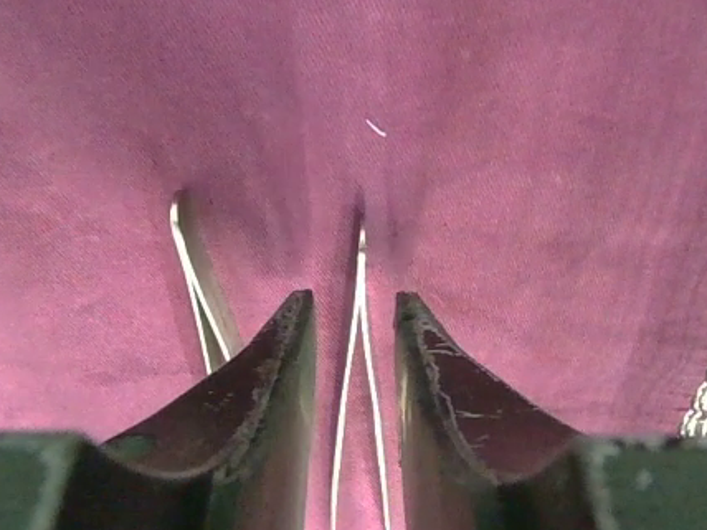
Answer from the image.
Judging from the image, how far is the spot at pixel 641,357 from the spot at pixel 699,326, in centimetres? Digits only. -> 1.5
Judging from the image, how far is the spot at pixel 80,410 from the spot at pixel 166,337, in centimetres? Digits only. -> 3.9
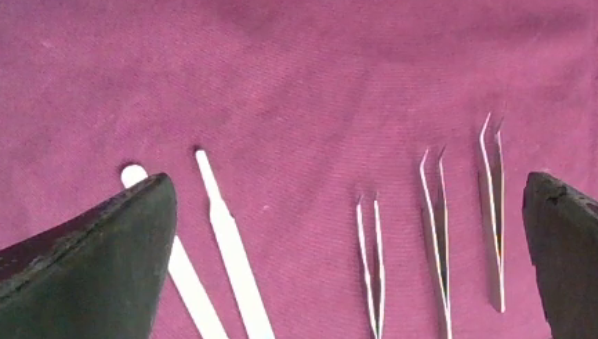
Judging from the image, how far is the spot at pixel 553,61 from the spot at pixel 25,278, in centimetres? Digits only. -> 27.8
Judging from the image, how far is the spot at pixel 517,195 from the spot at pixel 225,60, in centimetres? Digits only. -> 17.6
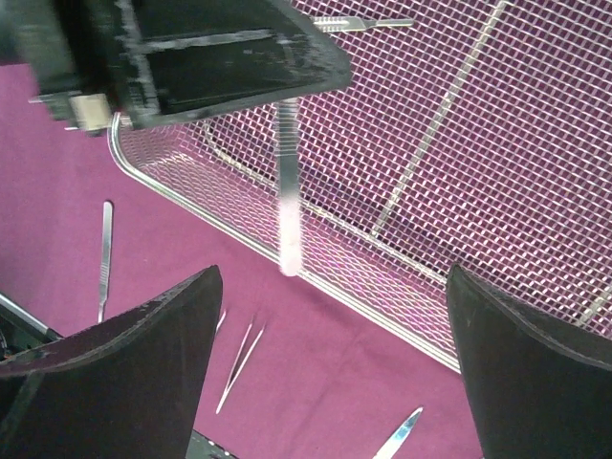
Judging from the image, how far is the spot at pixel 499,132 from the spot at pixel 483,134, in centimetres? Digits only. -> 1.0
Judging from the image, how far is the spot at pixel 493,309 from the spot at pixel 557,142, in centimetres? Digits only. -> 19.5
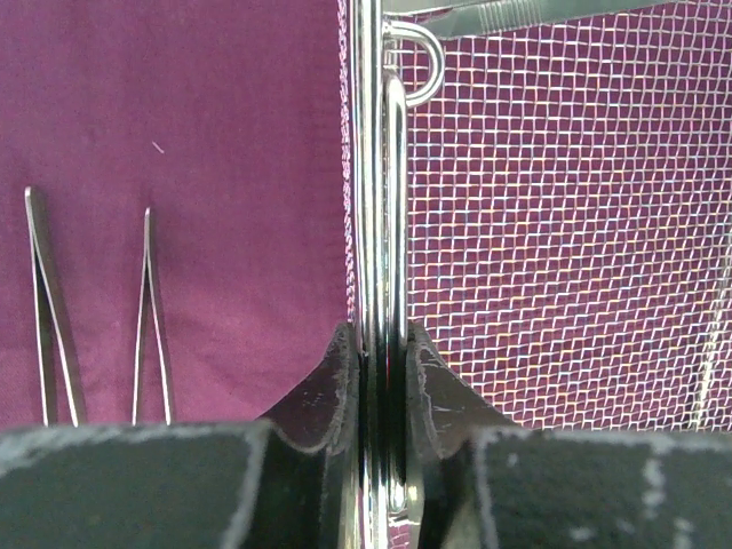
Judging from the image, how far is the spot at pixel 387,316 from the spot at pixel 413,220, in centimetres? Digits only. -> 8.4
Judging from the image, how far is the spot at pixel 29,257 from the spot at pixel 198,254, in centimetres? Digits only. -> 5.5
